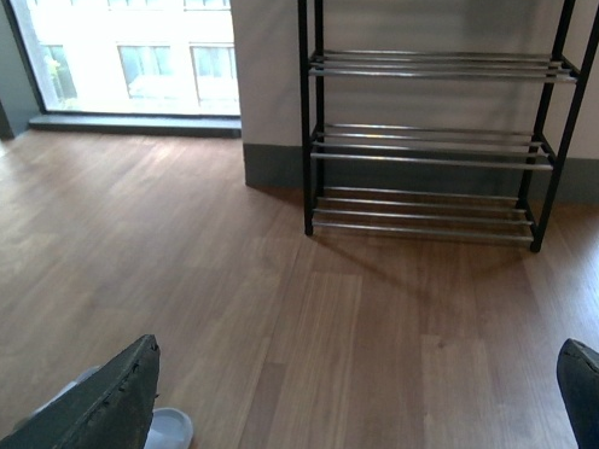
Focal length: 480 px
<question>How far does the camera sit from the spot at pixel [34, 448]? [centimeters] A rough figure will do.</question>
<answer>7cm</answer>
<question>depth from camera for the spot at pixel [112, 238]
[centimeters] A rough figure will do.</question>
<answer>110cm</answer>
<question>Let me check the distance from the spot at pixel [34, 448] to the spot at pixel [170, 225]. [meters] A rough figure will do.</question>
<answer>1.11m</answer>
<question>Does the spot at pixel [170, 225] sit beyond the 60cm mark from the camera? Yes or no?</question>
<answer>yes</answer>
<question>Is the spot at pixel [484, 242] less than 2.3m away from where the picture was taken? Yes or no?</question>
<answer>yes</answer>
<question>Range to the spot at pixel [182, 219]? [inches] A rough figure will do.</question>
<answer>46in</answer>
